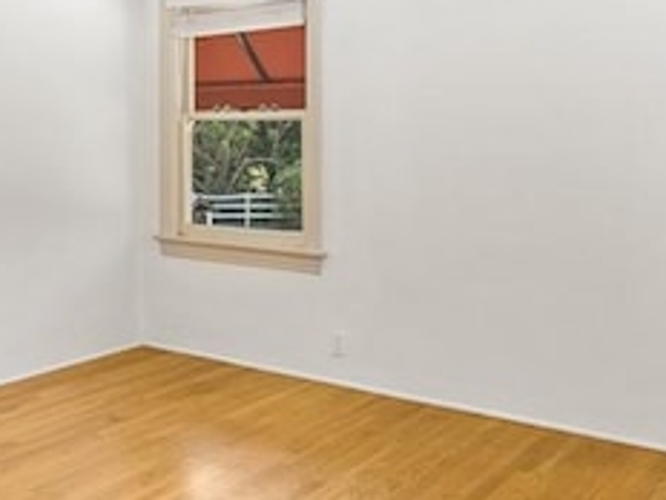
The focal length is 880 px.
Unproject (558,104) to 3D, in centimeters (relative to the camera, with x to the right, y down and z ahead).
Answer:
(102, -67, 398)

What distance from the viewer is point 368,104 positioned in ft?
14.9

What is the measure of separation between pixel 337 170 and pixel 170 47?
143 cm

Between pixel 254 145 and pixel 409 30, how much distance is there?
1.27 metres

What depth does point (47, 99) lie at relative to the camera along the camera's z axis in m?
4.87

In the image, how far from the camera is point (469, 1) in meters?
4.15

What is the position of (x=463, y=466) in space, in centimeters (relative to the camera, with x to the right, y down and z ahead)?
(52, 85, 375)

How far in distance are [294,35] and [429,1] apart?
36.1 inches

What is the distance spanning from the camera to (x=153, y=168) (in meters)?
5.42

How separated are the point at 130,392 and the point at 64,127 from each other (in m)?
1.54

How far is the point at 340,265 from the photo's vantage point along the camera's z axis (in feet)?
15.7

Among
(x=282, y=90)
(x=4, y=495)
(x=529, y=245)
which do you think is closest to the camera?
(x=4, y=495)

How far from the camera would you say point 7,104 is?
4.66 metres

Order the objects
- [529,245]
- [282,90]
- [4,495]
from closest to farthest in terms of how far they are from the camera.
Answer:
[4,495], [529,245], [282,90]

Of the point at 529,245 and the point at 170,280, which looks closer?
the point at 529,245

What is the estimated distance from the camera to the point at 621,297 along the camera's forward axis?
3966 mm

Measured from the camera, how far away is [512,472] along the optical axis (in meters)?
3.70

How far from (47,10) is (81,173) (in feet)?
3.21

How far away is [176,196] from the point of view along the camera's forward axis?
5.39m

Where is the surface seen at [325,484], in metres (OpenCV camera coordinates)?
(-0.03, 0.87, 3.57)

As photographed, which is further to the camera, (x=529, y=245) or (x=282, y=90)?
(x=282, y=90)

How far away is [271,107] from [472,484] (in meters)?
2.40
